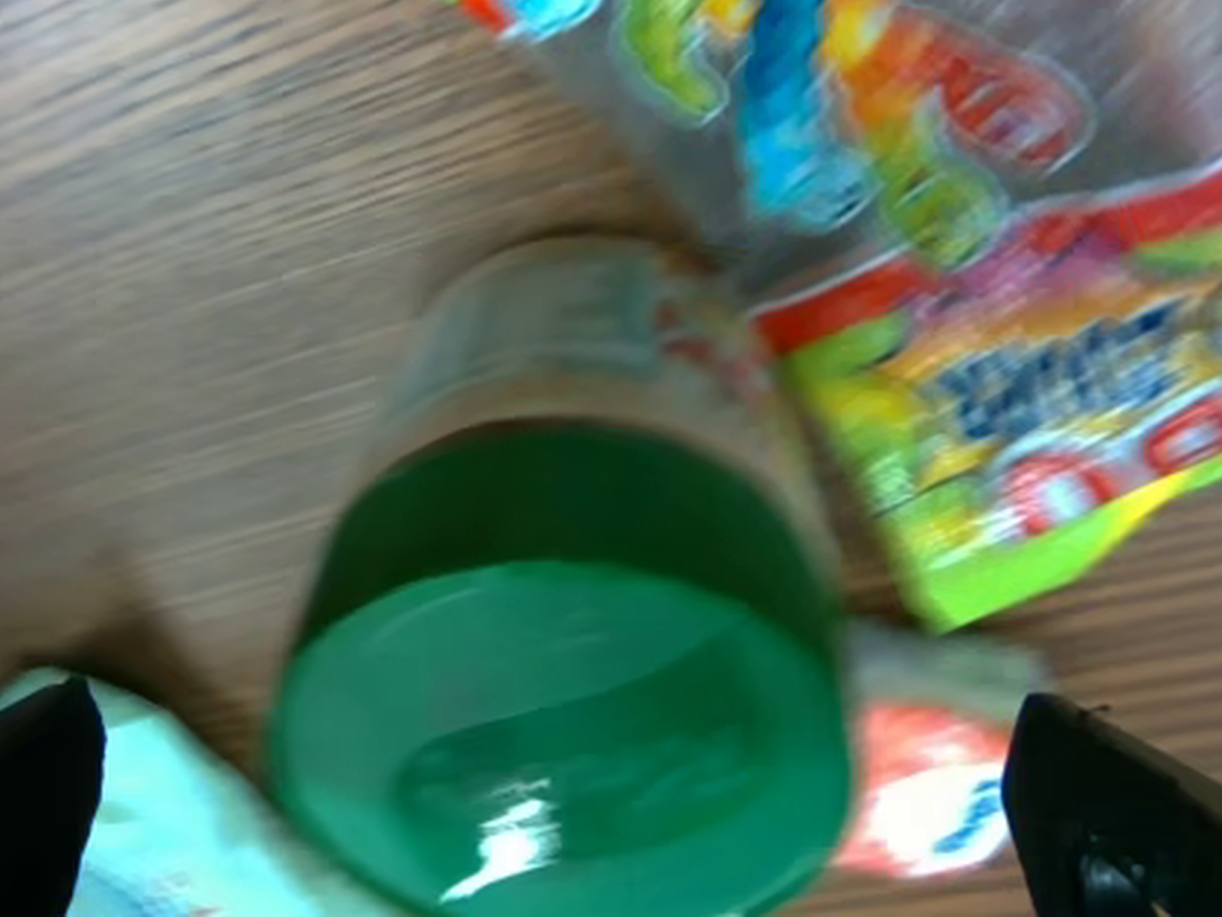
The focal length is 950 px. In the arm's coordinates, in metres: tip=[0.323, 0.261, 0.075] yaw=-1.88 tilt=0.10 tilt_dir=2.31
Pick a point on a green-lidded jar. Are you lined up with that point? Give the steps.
Green-lidded jar: at (557, 729)
Where the gripper would land: (553, 699)
Gap right in the image ≈ 0.000 m
Gap up in the image ≈ -0.004 m
Image right, in the arm's axes = (cos(yaw), sin(yaw)) = (cos(-1.88), sin(-1.88)) = (-0.304, -0.953)
Image up, in the arm's axes = (-sin(yaw), cos(yaw)) = (0.953, -0.304)
Move = gap right × image right + gap up × image up = 0.000 × (-0.304, -0.953) + (-0.004) × (0.953, -0.304) = (-0.004, 0.001) m
Target = tip + move = (0.323, 0.261) + (-0.004, 0.001) = (0.319, 0.262) m
Length of the move = √((-0.004)² + 0.001²) = 0.004 m
Lined up (within 0.02 m)? 0.004 < 0.02, so yes
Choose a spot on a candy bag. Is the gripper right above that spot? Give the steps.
Candy bag: at (1048, 114)
Where the gripper would land: (553, 699)
Gap right in the image ≈ 0.059 m
Gap up in the image ≈ 0.050 m
Image right, in the arm's axes = (cos(yaw), sin(yaw)) = (cos(-1.88), sin(-1.88)) = (-0.304, -0.953)
Image up, in the arm's axes = (-sin(yaw), cos(yaw)) = (0.953, -0.304)
Move = gap right × image right + gap up × image up = 0.059 × (-0.304, -0.953) + 0.050 × (0.953, -0.304) = (0.030, -0.071) m
Target = tip + move = (0.323, 0.261) + (0.030, -0.071) = (0.353, 0.190) m
Length of the move = √(0.030² + (-0.071)²) = 0.077 m
Lined up (within 0.02 m)? 0.077 ≥ 0.02, so no
